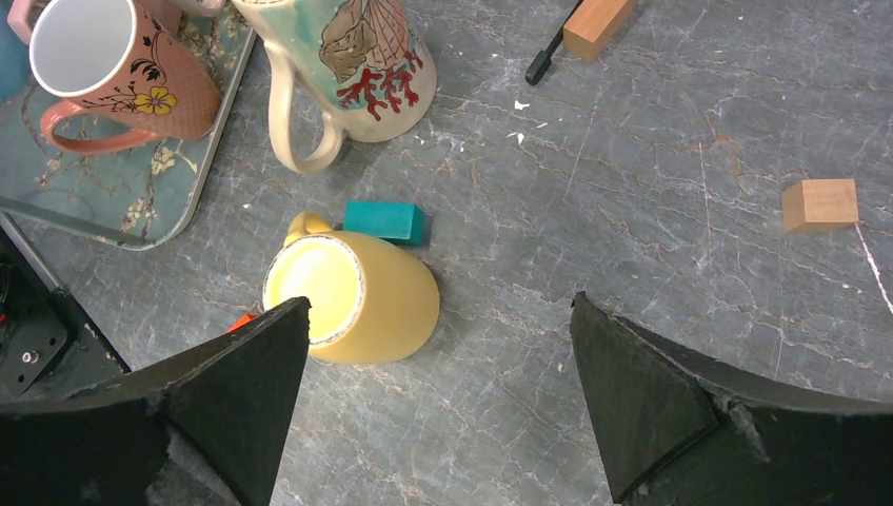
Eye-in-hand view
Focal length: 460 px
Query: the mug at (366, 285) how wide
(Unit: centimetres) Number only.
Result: 6.7
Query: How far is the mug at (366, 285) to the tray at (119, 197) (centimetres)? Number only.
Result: 30.5
